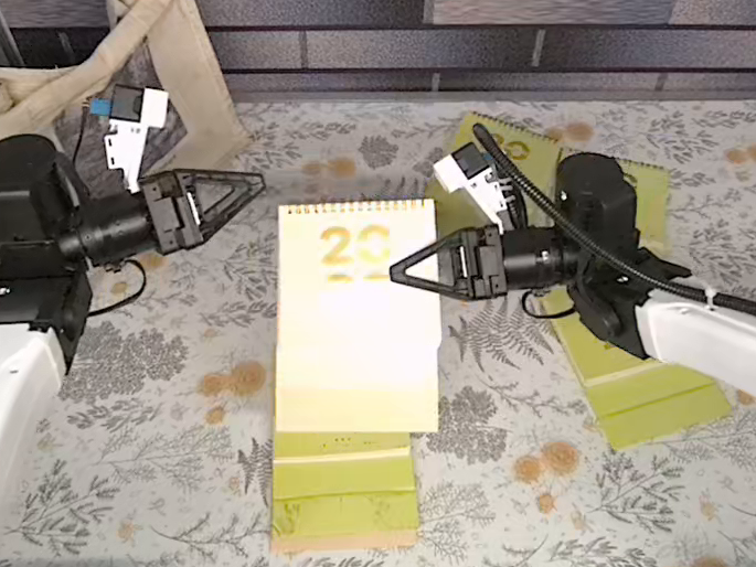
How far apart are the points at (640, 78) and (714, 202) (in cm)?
25.4
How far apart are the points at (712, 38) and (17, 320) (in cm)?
104.4
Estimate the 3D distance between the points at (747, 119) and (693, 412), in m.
0.506
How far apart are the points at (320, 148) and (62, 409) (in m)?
0.489
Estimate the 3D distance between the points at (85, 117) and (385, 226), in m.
0.288
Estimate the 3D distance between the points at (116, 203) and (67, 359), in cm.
13.5
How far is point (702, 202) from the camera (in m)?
1.110
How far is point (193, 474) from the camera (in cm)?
87.6
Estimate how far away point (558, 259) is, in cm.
73.6
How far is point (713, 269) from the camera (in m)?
1.042
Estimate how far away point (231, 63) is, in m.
1.234
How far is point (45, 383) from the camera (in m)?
0.557
